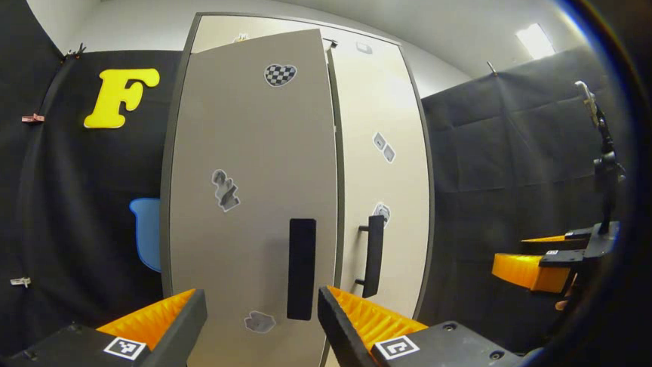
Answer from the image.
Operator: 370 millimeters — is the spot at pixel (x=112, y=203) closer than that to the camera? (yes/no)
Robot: No
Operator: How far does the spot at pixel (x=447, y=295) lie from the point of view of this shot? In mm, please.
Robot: Roughly 1079 millimeters
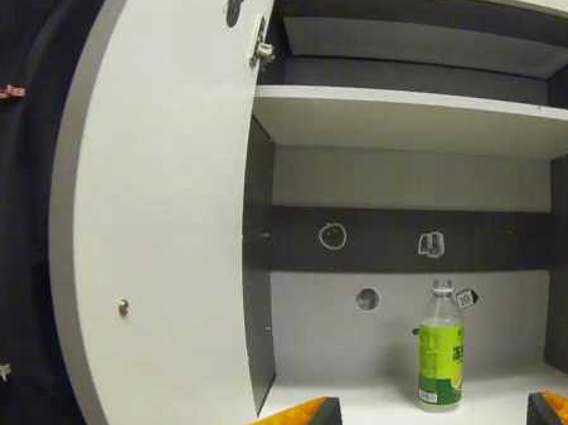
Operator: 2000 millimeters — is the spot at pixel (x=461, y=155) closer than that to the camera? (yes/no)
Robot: Yes
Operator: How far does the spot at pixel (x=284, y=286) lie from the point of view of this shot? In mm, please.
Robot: Roughly 702 millimeters
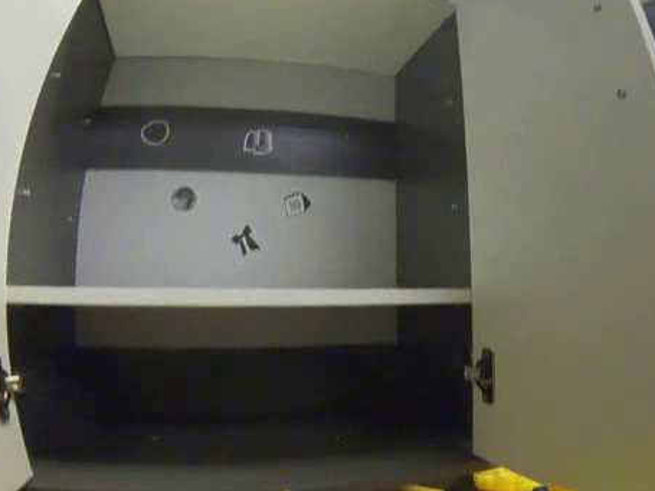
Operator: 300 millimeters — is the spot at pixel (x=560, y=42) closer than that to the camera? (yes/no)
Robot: Yes
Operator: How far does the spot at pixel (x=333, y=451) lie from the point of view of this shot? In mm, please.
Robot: Roughly 250 millimeters
